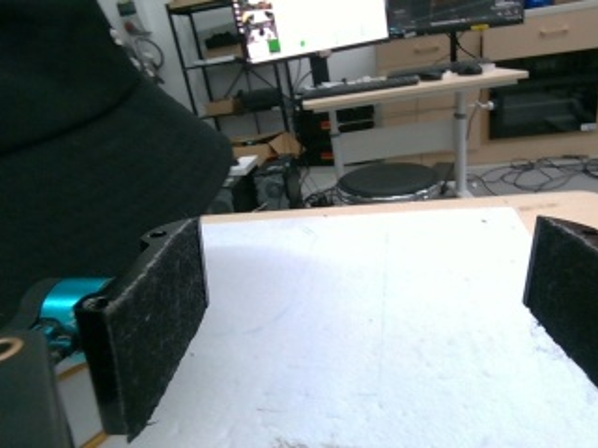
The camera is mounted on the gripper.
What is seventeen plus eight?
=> Seventeen plus eight is twenty-five.
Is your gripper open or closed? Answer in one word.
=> Open
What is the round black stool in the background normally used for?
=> It is normally used for sitting on.
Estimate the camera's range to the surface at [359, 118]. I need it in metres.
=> 2.69
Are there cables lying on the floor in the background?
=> Yes, there are dark cables lying on the floor.
